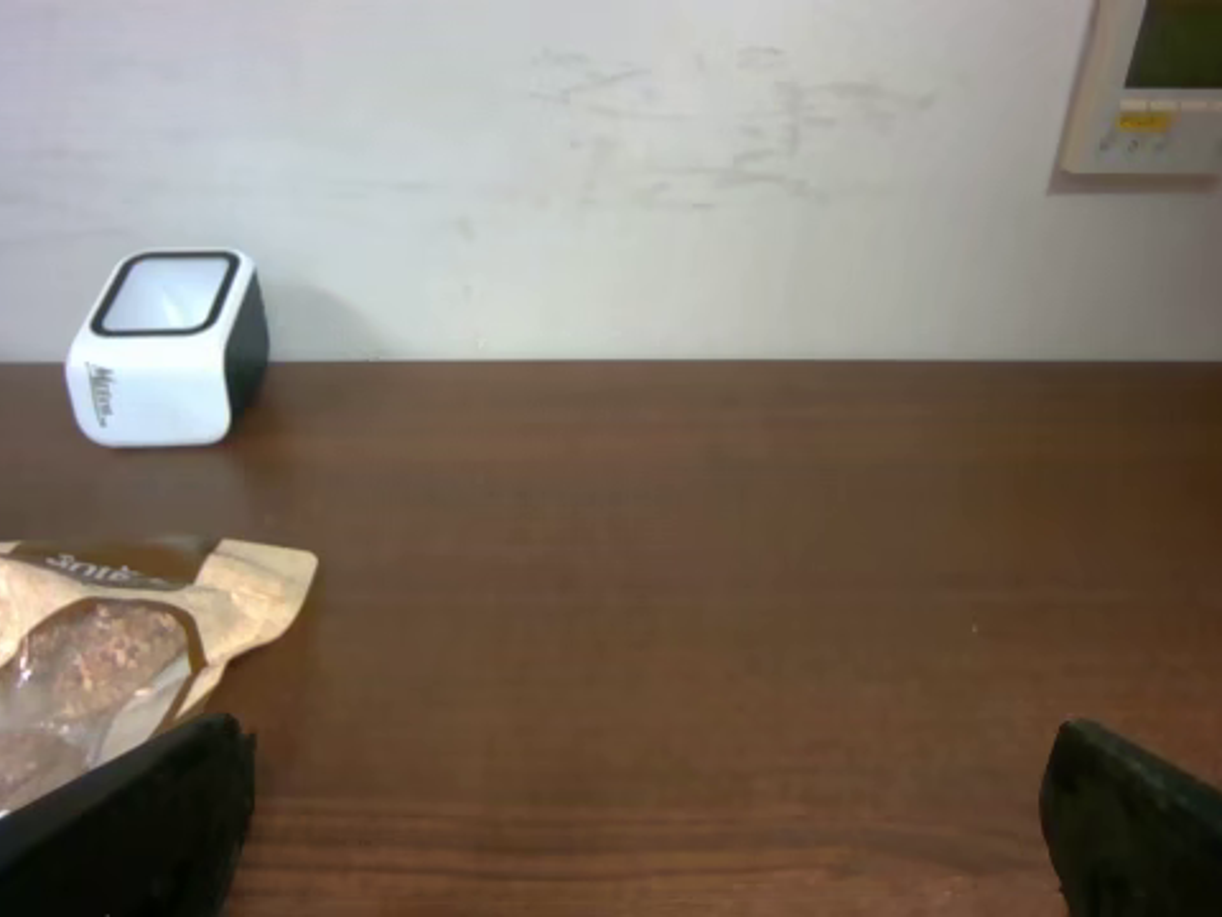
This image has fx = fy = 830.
In photo terms, if a rope tied to the brown snack bag at [54, 648] is pulled rightwards, does the brown snack bag at [54, 648] move toward the centre or away from the centre?
Toward the centre
Suppose the robot wants the white barcode scanner dead centre in its view. Should it rotate the camera left or right?
Left
Would the white barcode scanner appear on the right or left if this photo were shown unmirrored?
Left
